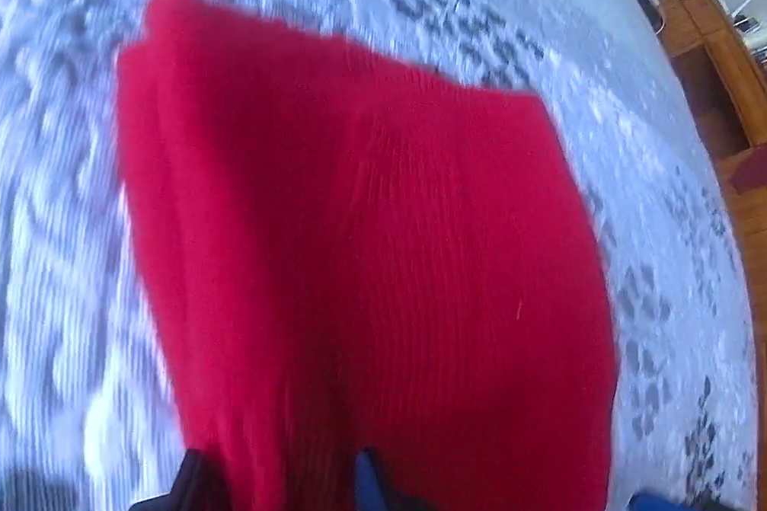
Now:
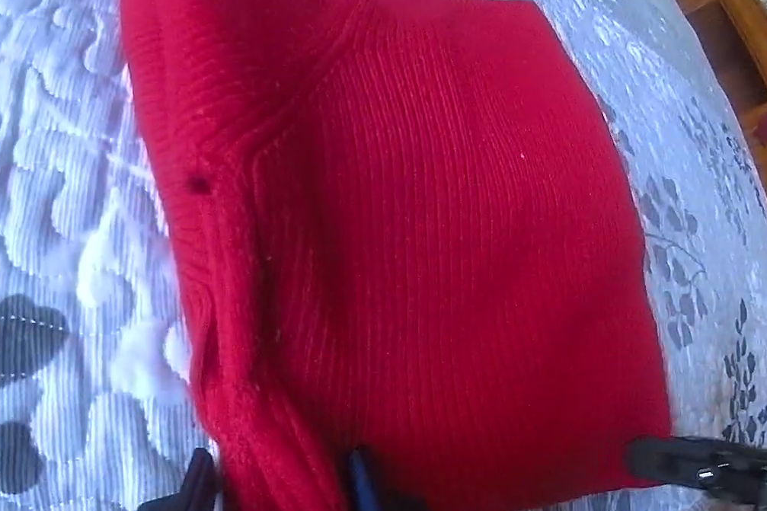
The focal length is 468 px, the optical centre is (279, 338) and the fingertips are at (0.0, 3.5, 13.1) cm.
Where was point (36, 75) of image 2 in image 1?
[26, 198]
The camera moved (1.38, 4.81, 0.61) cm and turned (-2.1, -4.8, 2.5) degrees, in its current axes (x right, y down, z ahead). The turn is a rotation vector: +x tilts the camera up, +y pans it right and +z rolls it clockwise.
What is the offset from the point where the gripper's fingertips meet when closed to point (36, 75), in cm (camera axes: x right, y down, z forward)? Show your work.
Same point in image 1: (26, 198)
Lens distortion: too large to triangulate
Estimated depth ≈ 13.4 cm
Right of the camera ≈ -8.9 cm
Down from the camera ≈ -9.7 cm
Offset = (right, down, depth) − fingertips = (-8.9, -9.7, 13.4) − (0.0, 3.5, 13.1) = (-8.9, -13.2, 0.3) cm
Is that point where the fingertips would close? no
